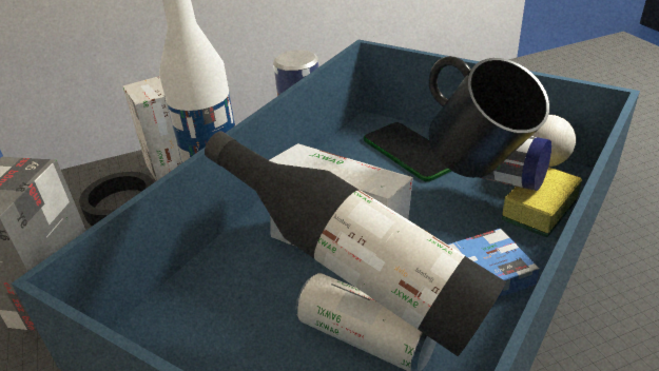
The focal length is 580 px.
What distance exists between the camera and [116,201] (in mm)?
802

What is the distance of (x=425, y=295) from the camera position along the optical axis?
47.0 centimetres

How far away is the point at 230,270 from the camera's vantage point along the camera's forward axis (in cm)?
67.2

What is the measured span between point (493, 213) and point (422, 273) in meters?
0.29

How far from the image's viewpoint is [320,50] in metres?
1.30

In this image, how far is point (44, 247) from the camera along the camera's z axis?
58.1cm

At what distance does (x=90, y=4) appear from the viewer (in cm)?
107.7

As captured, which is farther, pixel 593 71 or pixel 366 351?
pixel 593 71

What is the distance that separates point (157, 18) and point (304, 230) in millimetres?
785

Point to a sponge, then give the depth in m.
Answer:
(542, 202), 0.683 m

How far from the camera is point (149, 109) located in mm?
763

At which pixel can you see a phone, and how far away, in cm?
(407,151), 84.1 cm

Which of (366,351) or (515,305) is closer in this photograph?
(366,351)

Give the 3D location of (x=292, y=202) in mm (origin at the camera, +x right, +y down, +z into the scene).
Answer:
(-32, 15, 510)

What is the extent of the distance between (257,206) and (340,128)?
0.22 metres

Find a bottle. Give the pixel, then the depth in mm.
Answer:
(190, 70), 661 mm

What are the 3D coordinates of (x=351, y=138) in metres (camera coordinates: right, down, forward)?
(0.034, -0.071, 0.894)

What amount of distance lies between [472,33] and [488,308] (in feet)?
3.62

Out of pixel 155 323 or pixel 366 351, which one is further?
pixel 155 323

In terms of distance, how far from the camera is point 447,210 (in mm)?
738
